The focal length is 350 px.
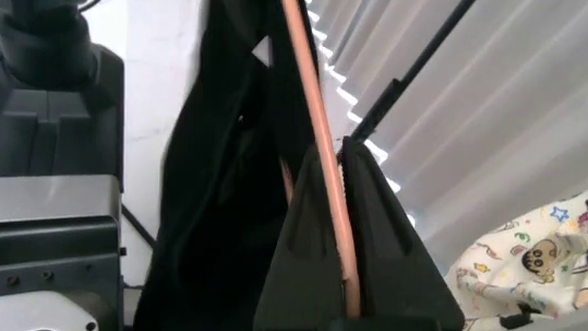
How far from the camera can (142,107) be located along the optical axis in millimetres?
1378

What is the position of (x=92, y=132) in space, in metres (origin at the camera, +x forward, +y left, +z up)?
(0.415, 0.236, 0.039)

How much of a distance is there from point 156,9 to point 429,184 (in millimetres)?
1549

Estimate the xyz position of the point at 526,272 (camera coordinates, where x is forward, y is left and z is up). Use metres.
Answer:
(0.511, -0.344, -0.158)

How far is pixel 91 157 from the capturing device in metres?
0.397

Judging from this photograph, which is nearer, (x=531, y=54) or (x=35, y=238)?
(x=35, y=238)

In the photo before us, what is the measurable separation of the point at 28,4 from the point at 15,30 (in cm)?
4.0

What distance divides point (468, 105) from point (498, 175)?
0.959 ft

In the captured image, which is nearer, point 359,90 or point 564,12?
point 564,12

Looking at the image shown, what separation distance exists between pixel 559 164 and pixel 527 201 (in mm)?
161

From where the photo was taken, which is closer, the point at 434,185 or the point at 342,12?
the point at 434,185

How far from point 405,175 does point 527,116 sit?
0.613 metres

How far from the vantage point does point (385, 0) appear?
1.694 metres

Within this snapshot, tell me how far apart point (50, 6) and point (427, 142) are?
1.457m

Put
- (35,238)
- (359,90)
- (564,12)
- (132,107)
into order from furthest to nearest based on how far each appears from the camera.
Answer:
(359,90) → (132,107) → (564,12) → (35,238)

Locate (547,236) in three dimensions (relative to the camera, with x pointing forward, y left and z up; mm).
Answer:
(513, -378, -106)

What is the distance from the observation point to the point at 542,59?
1.105m

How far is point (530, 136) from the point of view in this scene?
1149mm

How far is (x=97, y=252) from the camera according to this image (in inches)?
14.53

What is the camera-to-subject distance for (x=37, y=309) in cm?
31.8

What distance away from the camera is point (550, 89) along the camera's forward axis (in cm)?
108.7

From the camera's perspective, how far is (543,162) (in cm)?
111.4

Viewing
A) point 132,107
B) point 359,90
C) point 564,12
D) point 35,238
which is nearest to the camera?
point 35,238
